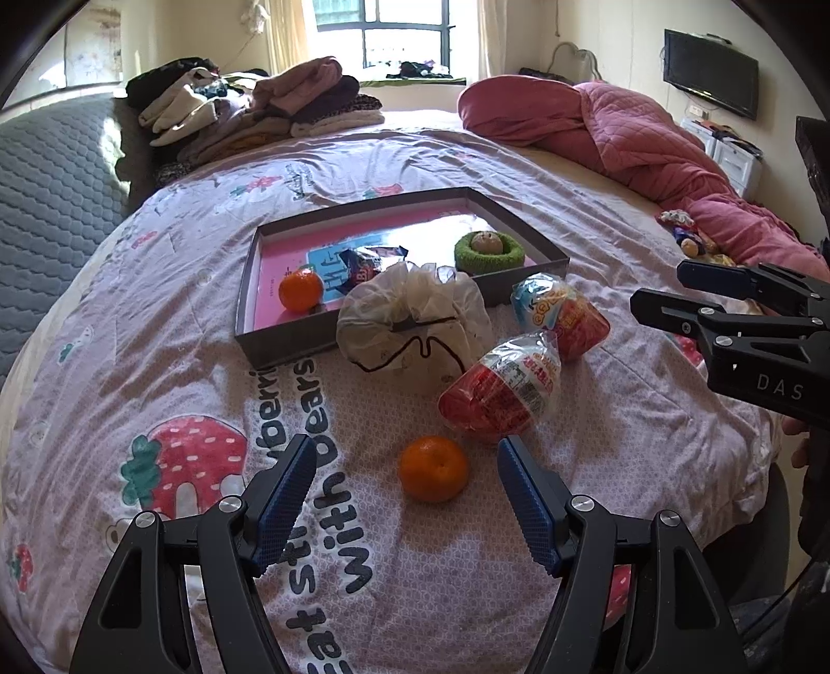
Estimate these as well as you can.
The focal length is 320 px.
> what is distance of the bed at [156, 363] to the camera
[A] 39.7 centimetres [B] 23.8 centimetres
B
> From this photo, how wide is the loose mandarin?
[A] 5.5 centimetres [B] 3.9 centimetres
B
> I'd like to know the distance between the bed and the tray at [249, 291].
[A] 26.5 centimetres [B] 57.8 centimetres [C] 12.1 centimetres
C
